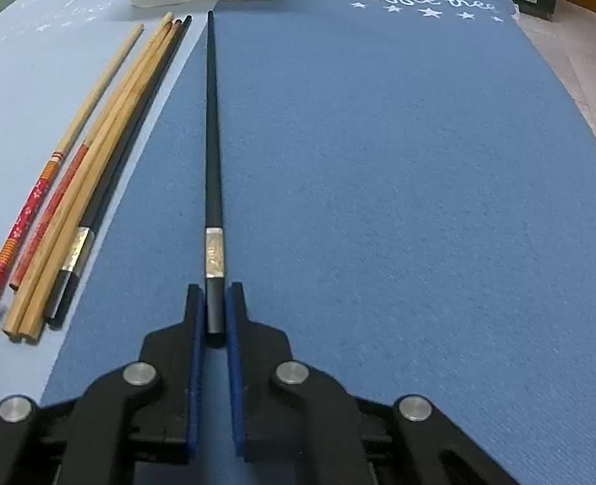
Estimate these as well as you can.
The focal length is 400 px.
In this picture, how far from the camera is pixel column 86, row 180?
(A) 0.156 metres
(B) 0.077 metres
A
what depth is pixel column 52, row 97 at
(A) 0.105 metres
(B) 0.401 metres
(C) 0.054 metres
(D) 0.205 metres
D
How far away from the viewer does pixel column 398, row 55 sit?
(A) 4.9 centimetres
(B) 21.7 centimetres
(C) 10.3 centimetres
B
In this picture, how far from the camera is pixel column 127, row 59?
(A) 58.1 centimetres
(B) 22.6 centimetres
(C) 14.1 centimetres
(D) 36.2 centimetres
B
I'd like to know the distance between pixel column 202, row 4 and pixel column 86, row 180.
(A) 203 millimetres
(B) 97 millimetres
A
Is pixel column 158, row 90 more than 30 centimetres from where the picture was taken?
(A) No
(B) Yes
A
